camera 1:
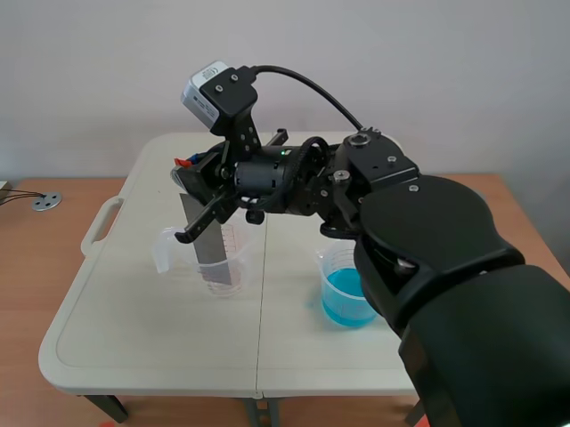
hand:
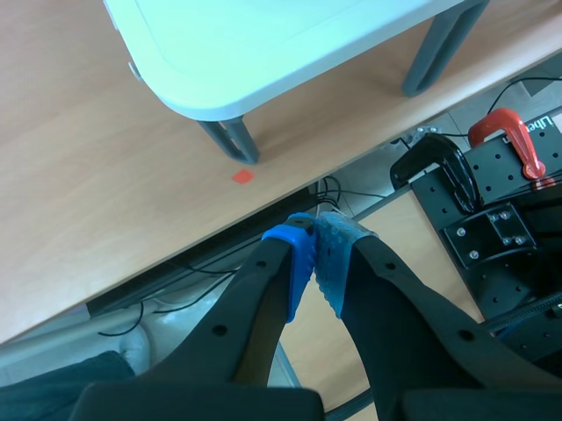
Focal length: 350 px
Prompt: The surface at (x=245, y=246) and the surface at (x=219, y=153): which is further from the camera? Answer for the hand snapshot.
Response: the surface at (x=245, y=246)

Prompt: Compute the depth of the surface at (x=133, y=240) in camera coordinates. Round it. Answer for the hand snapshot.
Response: about 48 cm

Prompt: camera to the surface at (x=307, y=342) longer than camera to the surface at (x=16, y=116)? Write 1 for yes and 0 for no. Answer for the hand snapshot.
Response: 0

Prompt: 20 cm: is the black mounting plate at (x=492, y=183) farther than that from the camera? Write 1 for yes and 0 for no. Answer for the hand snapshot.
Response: 1

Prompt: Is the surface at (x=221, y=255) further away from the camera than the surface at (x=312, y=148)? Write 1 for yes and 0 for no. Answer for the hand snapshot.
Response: 1

